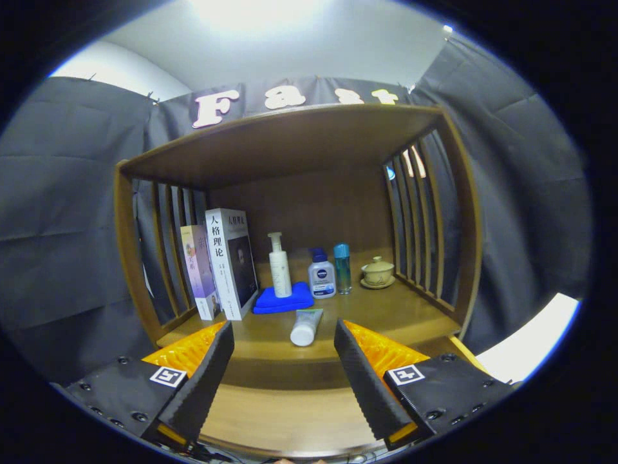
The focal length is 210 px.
the saucer at [381, 286] camera range = 19 inches
the brown countertop at [398, 309] range from camera = 14 inches
camera range to the slim teal bottle at [342, 268] = 19 inches
farther one between the tall white pump bottle at [279, 265] and the point at [373, 102] = The point at [373, 102]
3D dist the saucer at [381, 286] to the brown countertop at [398, 309] = 5 inches
the point at [195, 196] depth value = 21 inches
camera range to the point at [329, 327] = 13 inches
the point at [230, 118] camera depth = 40 inches
